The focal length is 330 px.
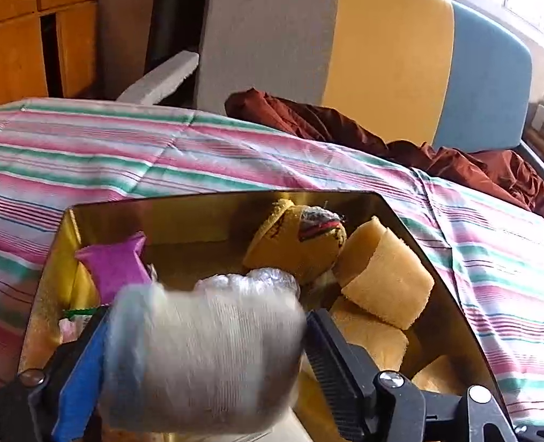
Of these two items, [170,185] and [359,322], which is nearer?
[359,322]

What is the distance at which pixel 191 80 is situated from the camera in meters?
0.933

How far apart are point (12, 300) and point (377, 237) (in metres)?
0.288

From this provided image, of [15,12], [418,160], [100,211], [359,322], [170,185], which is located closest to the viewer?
[359,322]

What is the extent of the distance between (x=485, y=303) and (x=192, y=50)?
1.001m

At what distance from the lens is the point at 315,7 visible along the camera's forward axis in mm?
817

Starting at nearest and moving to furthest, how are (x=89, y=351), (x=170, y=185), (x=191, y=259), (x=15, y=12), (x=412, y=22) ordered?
(x=89, y=351)
(x=191, y=259)
(x=170, y=185)
(x=15, y=12)
(x=412, y=22)

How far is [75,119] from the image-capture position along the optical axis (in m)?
0.442

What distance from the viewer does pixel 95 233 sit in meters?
0.249

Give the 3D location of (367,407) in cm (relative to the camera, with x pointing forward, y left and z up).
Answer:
(6.9, -2.5, -4.5)

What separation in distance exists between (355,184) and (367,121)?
0.638 metres

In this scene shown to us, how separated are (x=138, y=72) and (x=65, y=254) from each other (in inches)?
47.32

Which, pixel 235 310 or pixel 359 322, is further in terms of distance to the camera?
pixel 359 322

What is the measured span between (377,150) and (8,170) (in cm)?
55.9

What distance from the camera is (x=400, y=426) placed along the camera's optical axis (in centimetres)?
6.0

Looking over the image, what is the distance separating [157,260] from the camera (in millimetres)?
267

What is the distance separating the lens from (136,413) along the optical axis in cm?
8.2

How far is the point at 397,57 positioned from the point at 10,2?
3.708 ft

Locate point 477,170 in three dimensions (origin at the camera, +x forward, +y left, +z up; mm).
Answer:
(516, -383, 90)

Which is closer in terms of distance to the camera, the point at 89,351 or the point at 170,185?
the point at 89,351

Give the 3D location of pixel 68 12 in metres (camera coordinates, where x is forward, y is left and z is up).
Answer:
(0.795, 0.648, 0.724)

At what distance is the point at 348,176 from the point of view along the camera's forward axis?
421mm

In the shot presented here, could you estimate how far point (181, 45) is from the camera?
0.948 metres
